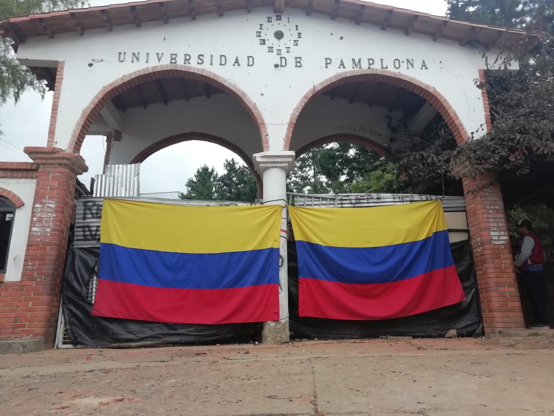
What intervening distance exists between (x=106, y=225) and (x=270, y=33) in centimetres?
442

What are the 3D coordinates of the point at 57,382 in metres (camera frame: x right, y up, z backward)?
(-1.93, -1.53, -3.61)

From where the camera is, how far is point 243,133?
393 inches

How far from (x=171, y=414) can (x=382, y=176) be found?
1165 cm

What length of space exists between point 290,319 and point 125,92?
615cm

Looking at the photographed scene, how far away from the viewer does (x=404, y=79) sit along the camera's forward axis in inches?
291

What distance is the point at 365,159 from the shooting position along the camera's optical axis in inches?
577

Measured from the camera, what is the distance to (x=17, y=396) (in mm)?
3156

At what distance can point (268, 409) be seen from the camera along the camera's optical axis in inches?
103

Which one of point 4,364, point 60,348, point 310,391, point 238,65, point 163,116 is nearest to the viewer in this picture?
point 310,391

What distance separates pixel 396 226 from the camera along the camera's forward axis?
6.76m

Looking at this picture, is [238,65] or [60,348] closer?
[60,348]

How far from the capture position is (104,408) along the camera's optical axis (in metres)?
2.72

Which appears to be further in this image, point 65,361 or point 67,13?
point 67,13

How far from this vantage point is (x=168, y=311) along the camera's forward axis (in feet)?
20.0

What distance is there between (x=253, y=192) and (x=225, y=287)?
16.5 metres

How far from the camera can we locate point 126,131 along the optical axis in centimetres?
979

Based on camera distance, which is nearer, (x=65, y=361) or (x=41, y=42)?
(x=65, y=361)

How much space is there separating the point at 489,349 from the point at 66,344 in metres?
5.80

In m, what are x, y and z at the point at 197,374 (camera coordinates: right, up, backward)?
(-0.71, -1.49, -3.67)

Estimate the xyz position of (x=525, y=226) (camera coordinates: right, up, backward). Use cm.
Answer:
(423, -32, -699)

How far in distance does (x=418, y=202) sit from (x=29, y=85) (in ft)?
36.4

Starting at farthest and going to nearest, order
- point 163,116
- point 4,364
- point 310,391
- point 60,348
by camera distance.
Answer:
point 163,116
point 60,348
point 4,364
point 310,391
